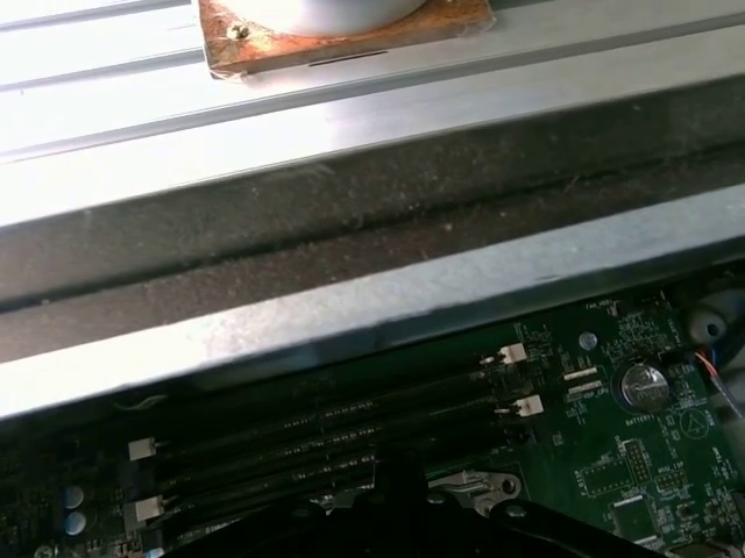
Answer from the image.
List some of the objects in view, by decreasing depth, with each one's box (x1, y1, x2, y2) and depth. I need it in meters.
1. brown wooden block: [197, 0, 495, 78], 0.242 m
2. green motherboard: [361, 293, 743, 551], 0.186 m
3. white round object: [64, 486, 85, 509], 0.168 m
4. white round object: [64, 512, 87, 536], 0.165 m

